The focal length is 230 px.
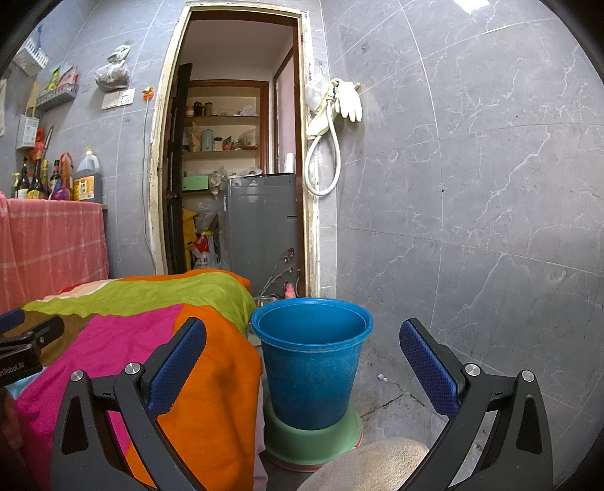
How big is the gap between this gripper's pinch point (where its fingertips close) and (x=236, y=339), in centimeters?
20.7

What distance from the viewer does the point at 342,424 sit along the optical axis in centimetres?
46.6

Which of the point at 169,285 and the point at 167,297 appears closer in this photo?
the point at 167,297

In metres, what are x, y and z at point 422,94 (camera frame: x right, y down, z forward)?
(0.378, -0.485, 0.518)

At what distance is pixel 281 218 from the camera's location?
4.694 ft

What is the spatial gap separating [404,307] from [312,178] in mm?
697

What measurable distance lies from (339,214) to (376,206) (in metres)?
0.271

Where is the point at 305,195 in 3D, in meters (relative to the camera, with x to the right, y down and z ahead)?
(0.027, -0.271, 1.091)

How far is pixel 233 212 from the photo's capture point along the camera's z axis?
1307 mm

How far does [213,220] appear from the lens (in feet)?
6.118

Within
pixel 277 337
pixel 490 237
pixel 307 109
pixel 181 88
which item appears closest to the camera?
pixel 490 237

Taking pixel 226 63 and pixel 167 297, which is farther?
pixel 226 63

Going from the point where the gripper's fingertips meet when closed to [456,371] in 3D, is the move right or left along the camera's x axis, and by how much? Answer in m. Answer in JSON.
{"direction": "right", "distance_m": 0.059}

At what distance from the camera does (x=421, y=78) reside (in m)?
0.496

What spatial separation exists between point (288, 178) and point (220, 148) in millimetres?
1099

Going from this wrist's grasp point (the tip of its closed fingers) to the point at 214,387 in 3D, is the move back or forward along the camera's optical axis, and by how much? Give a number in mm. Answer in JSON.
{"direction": "forward", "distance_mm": 74}

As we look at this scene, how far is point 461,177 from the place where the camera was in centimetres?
47.4

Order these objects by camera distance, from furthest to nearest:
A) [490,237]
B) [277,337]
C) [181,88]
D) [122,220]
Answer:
[181,88] → [122,220] → [277,337] → [490,237]

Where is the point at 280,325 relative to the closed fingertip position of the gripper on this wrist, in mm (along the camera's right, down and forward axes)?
(-53, 156, 461)

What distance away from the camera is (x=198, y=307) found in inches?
12.49

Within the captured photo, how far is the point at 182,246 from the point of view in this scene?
1.645 meters

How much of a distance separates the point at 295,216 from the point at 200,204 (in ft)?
3.063

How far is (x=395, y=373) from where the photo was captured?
759 mm

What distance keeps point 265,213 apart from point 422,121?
3.379 ft

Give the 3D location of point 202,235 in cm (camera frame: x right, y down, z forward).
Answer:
(-80.4, -13.8, 180.7)

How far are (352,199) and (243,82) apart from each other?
195.7cm
